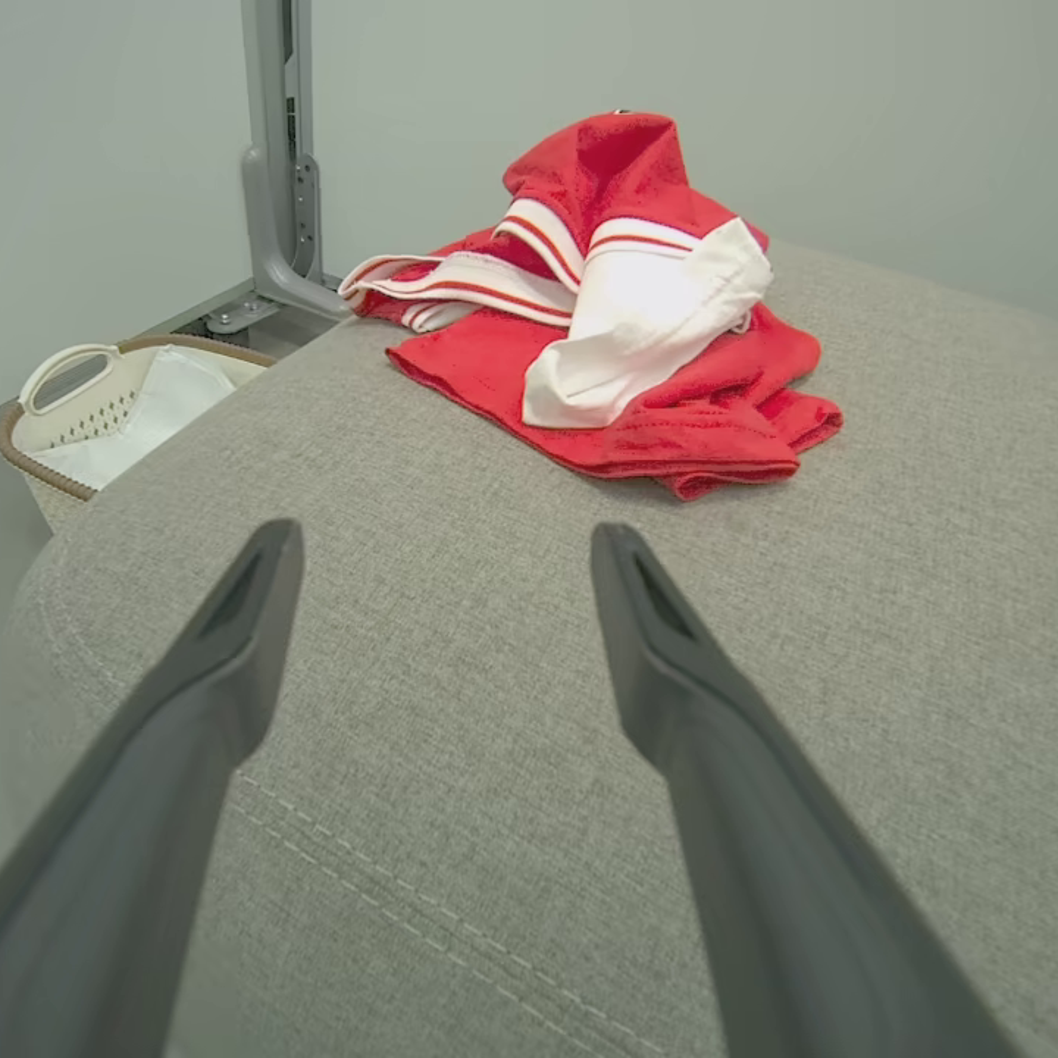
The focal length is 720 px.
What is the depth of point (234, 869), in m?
0.193
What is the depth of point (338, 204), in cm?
95.2
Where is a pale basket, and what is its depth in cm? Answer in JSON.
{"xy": [88, 413], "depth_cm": 71.4}
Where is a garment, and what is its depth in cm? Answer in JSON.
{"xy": [604, 340], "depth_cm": 26.1}
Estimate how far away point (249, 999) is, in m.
0.198
